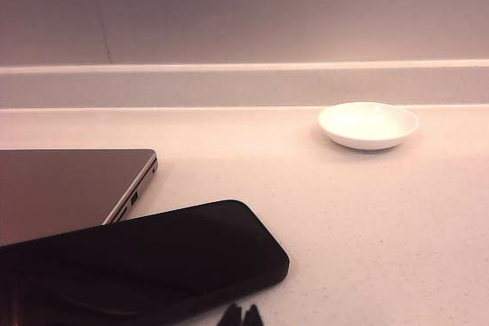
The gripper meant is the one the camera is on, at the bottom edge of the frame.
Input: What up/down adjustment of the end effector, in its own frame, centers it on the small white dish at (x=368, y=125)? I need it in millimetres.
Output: 109 millimeters down
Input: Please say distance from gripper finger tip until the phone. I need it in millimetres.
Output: Approximately 150 millimeters
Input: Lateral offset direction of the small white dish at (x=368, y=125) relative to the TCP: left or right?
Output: Right
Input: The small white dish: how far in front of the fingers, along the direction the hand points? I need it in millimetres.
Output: Approximately 338 millimeters
